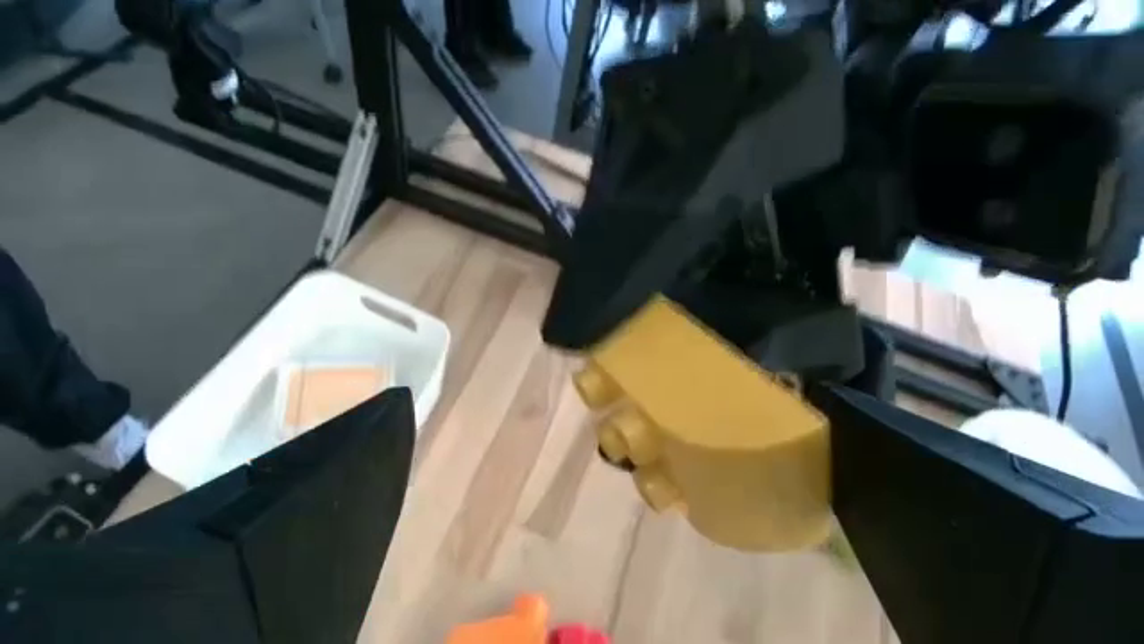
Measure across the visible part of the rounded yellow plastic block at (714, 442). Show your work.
True size ≈ 5.3 cm
Endpoints: (590, 352), (831, 528)
Size in the image = √((831 - 590)² + (528 - 352)²) = 298 px
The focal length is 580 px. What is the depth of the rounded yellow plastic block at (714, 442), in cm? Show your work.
Depth = focal length × true size / size in the image = 580 × 5.3 / 298 = 10.3 cm
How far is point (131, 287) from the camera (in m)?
1.487
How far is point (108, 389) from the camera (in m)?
1.092
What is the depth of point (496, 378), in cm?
54.9
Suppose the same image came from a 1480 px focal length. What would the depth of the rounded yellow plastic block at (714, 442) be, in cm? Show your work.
Depth = focal length × true size / size in the image = 1480 × 5.3 / 298 = 26.3 cm
